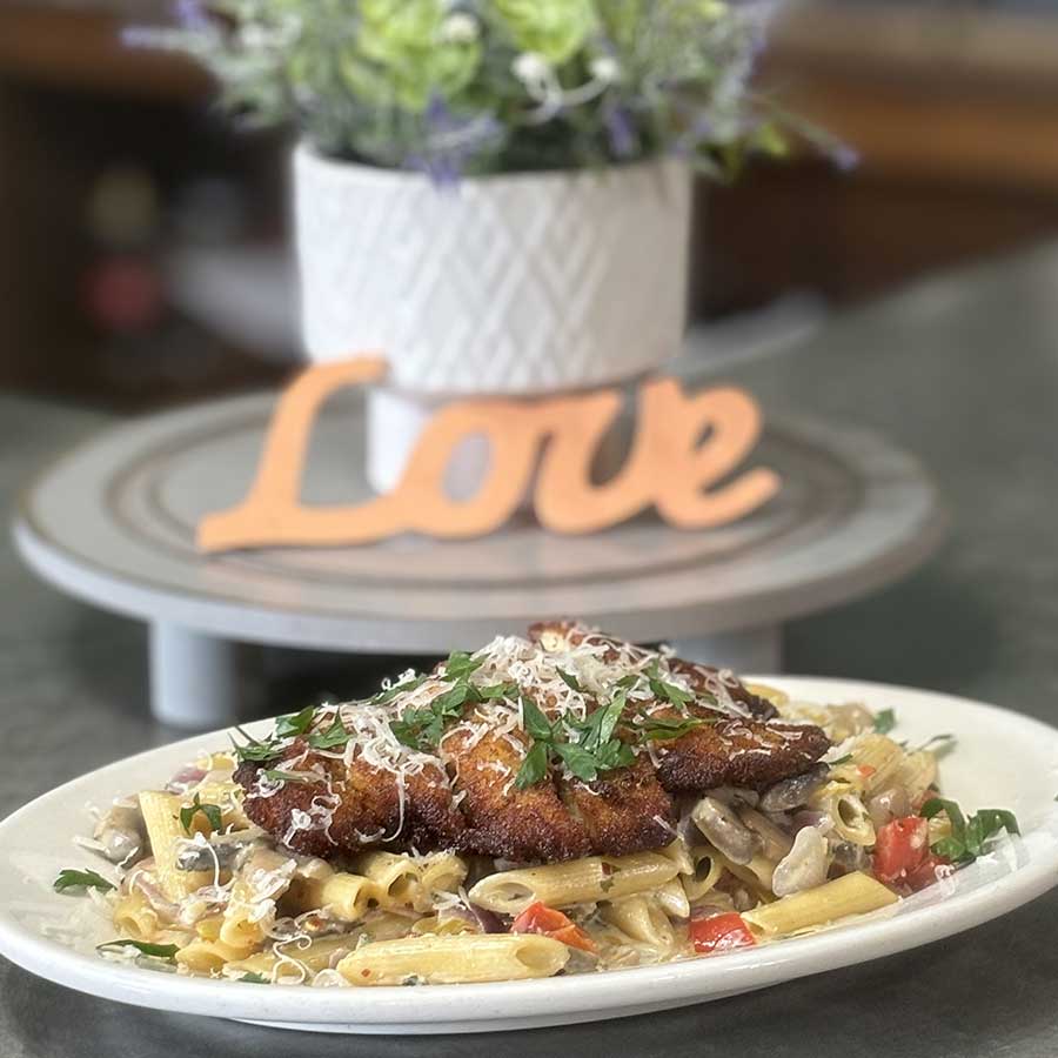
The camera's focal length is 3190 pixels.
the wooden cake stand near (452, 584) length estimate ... 31.0cm
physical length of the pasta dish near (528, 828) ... 24.3cm
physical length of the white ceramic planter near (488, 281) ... 13.5cm
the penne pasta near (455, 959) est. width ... 1.0cm
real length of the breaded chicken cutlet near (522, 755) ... 14.7cm
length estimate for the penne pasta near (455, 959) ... 5.6cm
